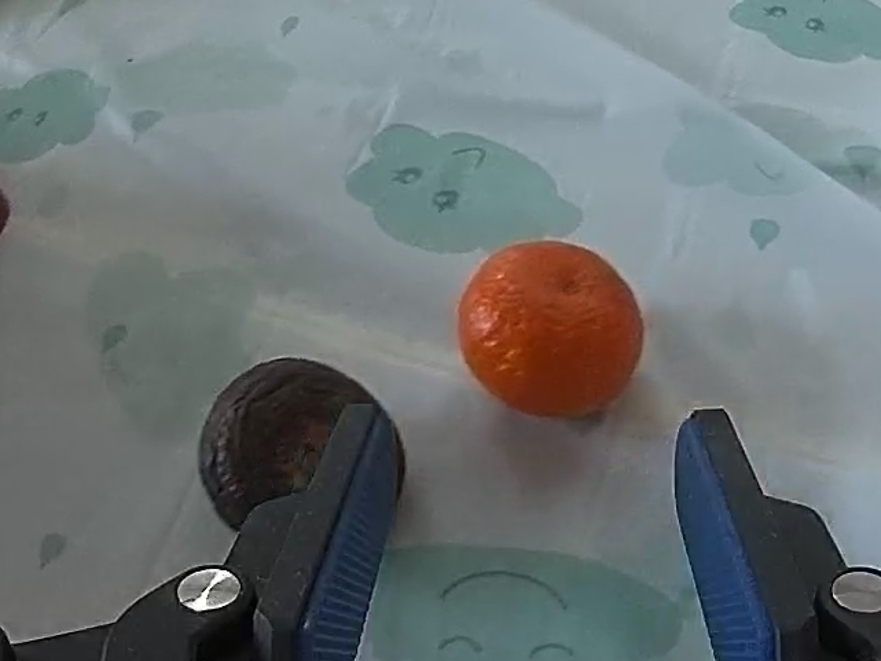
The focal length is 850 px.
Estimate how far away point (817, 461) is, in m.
0.166
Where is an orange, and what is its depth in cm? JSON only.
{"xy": [544, 311], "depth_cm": 16.5}
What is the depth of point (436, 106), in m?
0.252
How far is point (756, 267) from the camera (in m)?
0.201
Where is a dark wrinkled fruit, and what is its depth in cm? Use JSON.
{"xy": [263, 441], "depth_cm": 15.1}
